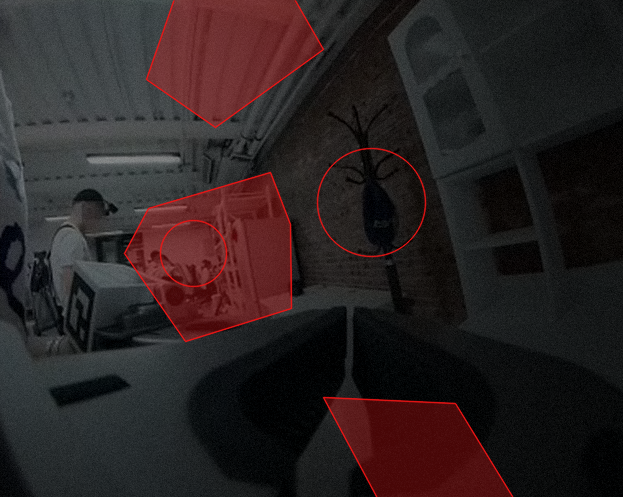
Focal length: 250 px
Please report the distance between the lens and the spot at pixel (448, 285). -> 3.8 feet.
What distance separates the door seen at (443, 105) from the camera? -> 2.1 feet.
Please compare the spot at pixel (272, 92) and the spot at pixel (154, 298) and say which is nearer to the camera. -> The spot at pixel (154, 298).
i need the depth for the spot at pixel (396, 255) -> 4.8 feet.
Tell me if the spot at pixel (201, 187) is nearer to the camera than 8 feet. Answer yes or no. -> No.
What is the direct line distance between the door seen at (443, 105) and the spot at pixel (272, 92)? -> 6.3 feet.
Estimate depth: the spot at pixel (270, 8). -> 3.9 feet.
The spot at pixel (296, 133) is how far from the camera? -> 7.9 feet.
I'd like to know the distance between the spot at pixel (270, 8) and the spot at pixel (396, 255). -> 6.1 feet.
